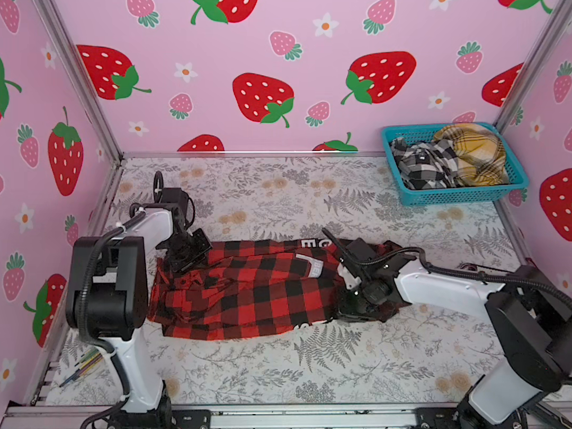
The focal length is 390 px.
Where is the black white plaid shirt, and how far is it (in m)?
(422, 165), 1.069 m
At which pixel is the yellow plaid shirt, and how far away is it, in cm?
(480, 155), 108.8 cm
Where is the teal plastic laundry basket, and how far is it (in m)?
(433, 163), 1.086 m
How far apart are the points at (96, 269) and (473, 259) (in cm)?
88.5
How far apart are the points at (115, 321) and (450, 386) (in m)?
0.690
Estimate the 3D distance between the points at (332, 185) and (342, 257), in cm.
42.2
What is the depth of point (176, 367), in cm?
83.5
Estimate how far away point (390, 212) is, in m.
1.098
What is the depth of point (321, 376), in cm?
82.0
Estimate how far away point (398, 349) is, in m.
0.857
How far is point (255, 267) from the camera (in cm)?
93.0
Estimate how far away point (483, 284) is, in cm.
52.5
